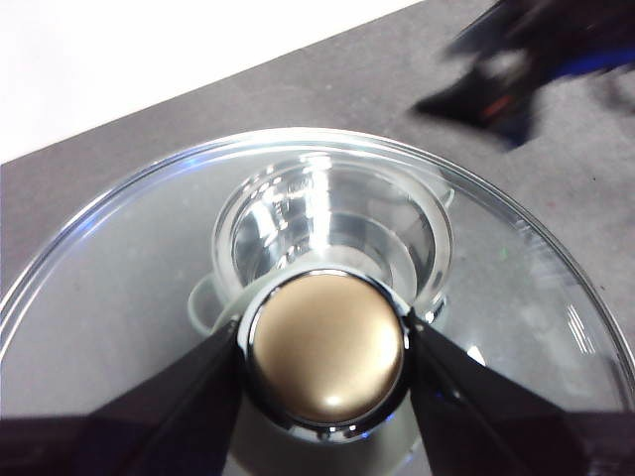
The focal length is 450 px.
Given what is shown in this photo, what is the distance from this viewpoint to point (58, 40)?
63.2 centimetres

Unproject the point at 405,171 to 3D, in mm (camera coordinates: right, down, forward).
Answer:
(39, -33, 218)

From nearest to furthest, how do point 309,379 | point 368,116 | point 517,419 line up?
point 517,419 < point 309,379 < point 368,116

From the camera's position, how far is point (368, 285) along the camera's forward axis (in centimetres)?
11.5

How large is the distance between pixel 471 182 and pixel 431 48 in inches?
30.29

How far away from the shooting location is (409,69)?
0.843 meters

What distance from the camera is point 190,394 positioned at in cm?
8.7

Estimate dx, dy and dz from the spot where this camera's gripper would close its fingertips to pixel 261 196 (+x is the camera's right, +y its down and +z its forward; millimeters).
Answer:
(-30, -47, 79)

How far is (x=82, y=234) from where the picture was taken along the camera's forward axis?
181mm

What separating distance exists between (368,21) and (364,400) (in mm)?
990

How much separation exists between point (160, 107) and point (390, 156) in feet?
2.251

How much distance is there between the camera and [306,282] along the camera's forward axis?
0.114 m

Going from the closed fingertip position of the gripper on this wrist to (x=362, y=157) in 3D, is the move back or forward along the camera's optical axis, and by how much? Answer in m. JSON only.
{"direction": "forward", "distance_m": 0.084}

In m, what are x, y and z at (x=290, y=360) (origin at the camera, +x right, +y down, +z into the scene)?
(-0.008, 0.028, 0.104)

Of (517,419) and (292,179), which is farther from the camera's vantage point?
(292,179)

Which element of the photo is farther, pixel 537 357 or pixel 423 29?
pixel 423 29

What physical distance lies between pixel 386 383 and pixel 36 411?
533 millimetres

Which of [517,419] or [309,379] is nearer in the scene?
[517,419]

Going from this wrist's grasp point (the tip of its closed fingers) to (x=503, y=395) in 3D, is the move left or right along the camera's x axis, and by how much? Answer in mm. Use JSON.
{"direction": "right", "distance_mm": 34}

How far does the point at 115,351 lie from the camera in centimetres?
54.1

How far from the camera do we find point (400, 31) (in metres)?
0.922

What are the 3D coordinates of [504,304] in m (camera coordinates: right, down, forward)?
(0.226, 0.084, 0.568)

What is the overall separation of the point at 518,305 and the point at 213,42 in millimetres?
639

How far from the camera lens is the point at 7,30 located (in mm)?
589

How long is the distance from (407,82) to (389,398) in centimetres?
79.6

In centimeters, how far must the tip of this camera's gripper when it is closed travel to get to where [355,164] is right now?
10.5

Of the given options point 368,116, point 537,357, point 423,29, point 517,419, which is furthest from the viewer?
point 423,29
